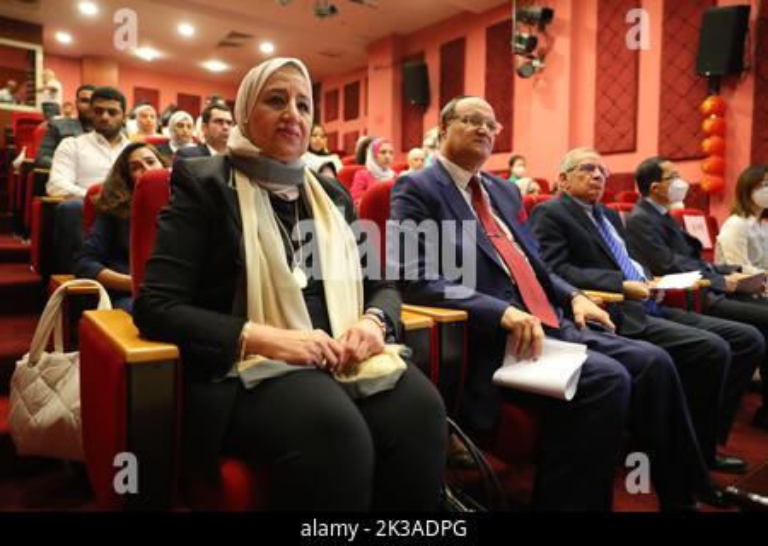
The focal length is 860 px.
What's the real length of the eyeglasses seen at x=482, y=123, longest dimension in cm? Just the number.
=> 14
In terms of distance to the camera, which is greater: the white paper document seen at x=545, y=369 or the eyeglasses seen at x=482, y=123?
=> eyeglasses
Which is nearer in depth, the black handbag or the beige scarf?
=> beige scarf
